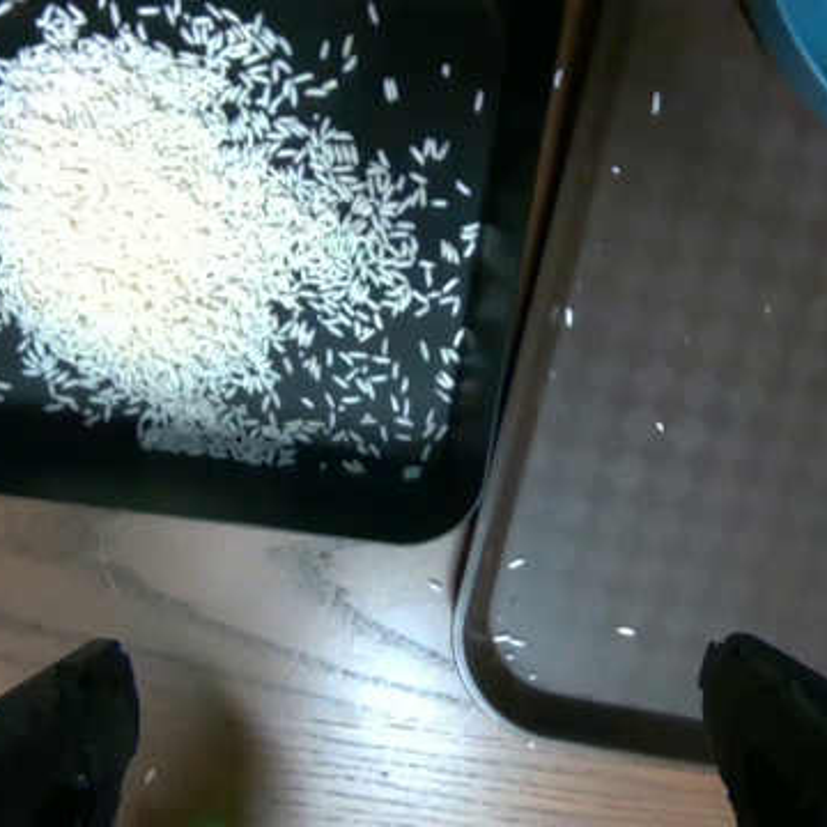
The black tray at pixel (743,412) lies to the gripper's right.
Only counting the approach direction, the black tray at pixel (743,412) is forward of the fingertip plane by 17.1 cm.
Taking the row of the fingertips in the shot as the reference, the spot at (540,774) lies below it.
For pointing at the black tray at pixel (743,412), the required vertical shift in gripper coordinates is down.
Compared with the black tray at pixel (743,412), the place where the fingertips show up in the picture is lower.
